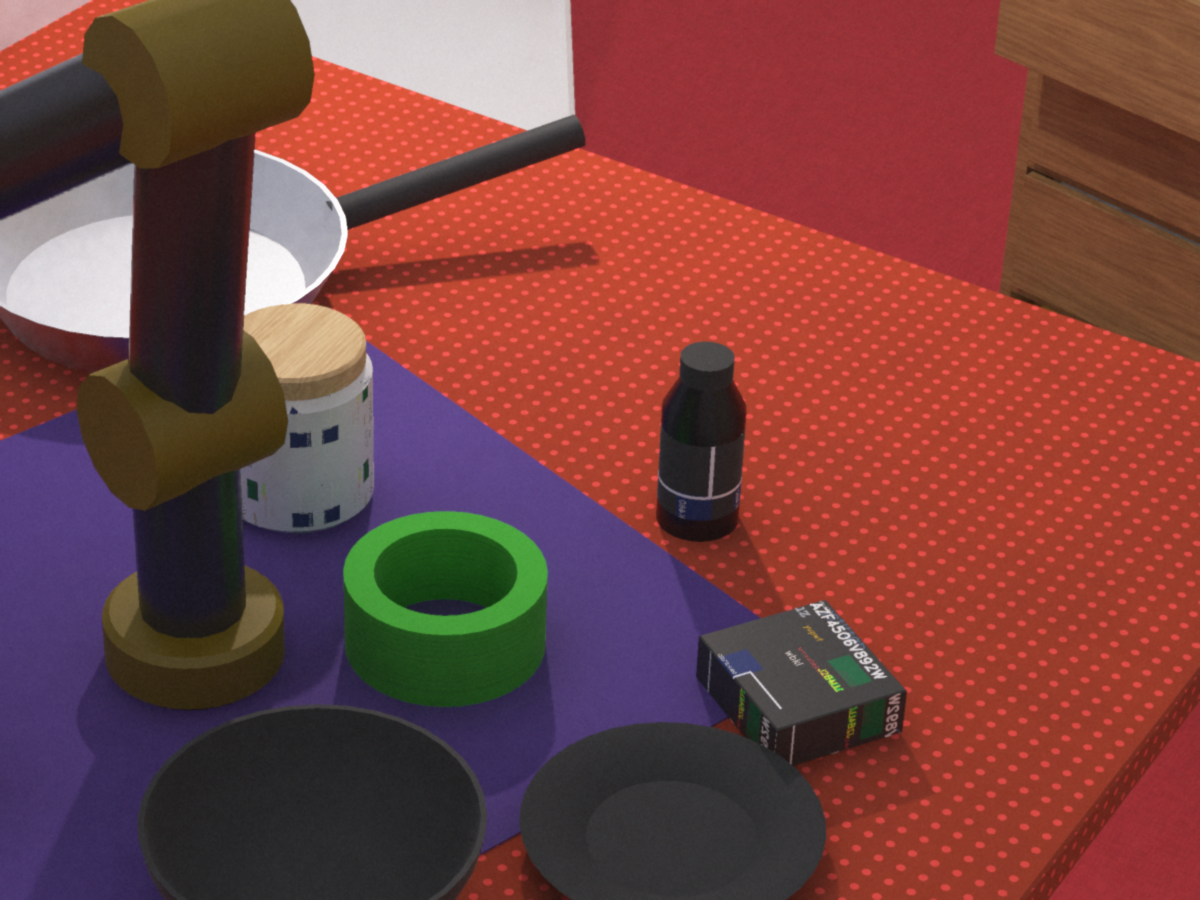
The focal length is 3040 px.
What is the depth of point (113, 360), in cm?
181.3
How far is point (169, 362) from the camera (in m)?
1.470
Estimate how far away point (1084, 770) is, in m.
1.568
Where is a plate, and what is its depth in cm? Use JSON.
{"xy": [672, 817], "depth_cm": 152.0}
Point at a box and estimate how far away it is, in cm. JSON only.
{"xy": [801, 683], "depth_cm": 157.0}
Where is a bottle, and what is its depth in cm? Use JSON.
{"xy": [701, 447], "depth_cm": 168.1}
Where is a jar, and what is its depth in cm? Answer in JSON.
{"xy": [319, 421], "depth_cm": 166.3}
